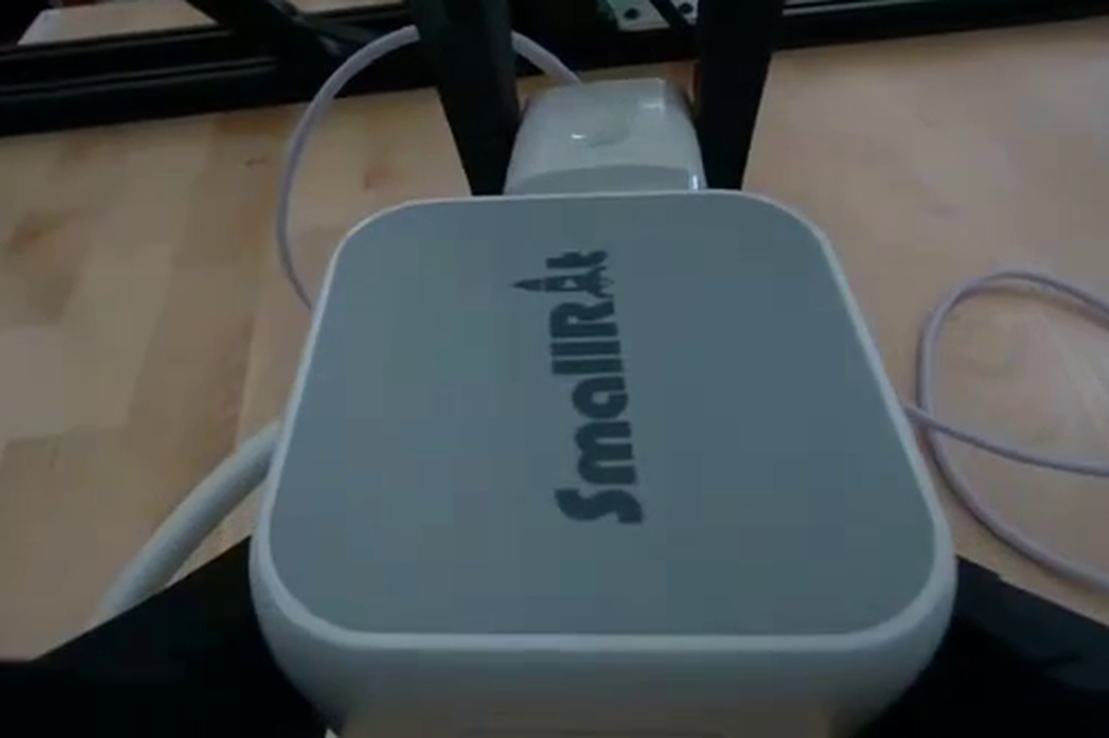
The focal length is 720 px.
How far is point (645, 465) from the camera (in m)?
0.064
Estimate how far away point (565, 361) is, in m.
0.072
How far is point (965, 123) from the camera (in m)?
0.354
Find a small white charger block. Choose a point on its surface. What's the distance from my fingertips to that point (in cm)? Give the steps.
Where the fingertips would meet: at (565, 516), depth ~ 10.9 cm
Small white charger block: at (605, 550), depth ~ 6.0 cm
Forward = object depth - fingertip depth = 6.0 - 10.9 = -4.9 cm
Right of the fingertips ~ -0.1 cm
Down from the fingertips ~ -0.5 cm
Straight-line distance = sqrt(forward**2 + right**2 + down**2) = sqrt((-4.9)**2 + (-0.1)**2 + (-0.5)**2) = 4.9 cm
